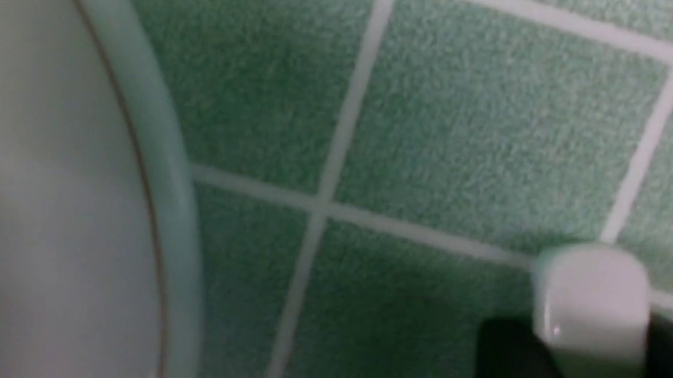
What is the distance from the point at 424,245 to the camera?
0.373 ft

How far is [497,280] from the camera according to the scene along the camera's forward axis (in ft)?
0.38

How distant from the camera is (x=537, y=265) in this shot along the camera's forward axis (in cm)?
11.1

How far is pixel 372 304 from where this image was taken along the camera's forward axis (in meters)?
0.12

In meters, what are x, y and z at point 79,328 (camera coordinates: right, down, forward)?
(-0.042, 0.023, 0.112)

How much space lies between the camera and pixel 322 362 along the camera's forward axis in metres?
0.12

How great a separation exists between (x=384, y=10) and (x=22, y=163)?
2.38 inches

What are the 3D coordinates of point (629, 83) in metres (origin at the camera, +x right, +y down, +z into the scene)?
(0.046, -0.016, 0.107)

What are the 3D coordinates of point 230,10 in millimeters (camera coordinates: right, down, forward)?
(-16, -27, 104)

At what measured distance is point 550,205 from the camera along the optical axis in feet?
0.37

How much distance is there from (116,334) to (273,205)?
34mm

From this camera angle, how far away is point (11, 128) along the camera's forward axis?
4.08 inches

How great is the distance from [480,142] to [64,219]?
67 millimetres

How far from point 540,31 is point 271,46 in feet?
0.14

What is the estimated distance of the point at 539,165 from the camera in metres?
0.11

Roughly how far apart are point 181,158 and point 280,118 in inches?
0.68

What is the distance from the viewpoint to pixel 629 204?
4.41 inches
